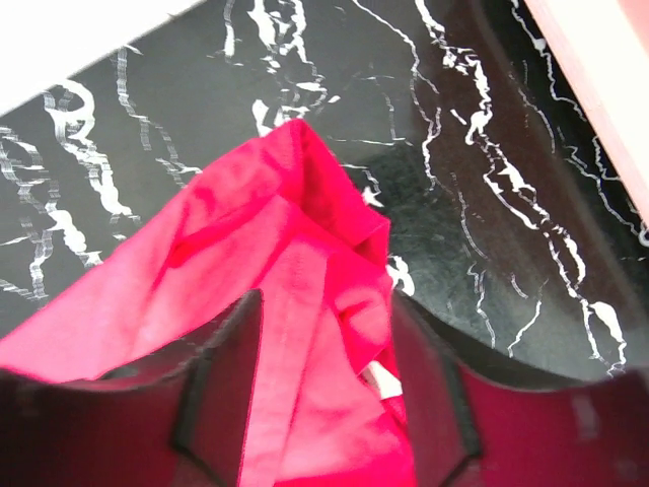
Query: Nearer to camera: pixel (131, 165), or pixel (589, 90)?
Result: pixel (589, 90)
Query: depth from camera for pixel (47, 182)
Result: 24.3cm
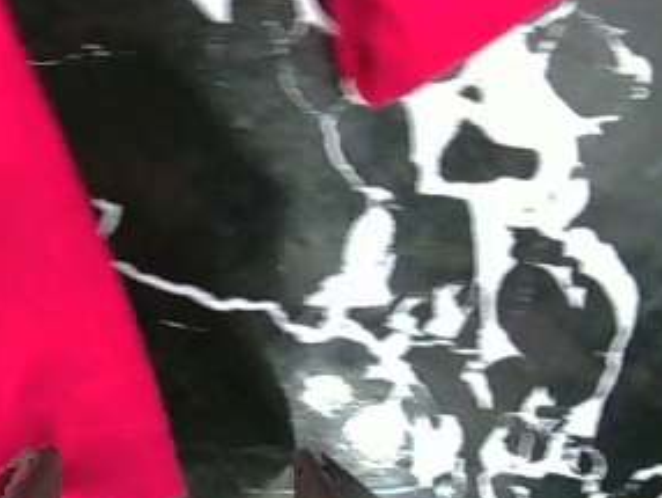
Query: Nearer to camera: pixel (545, 290), or pixel (47, 77)?
Result: pixel (47, 77)
Query: depth from camera for pixel (526, 350)
Result: 16.4cm
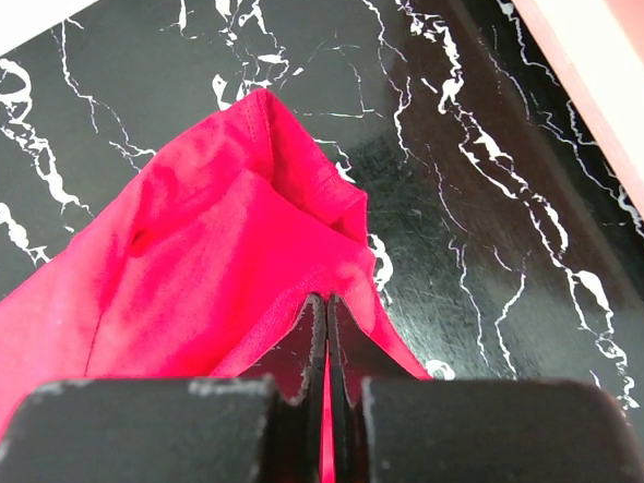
Query: depth from camera for pixel (311, 230)
Result: 21.2cm
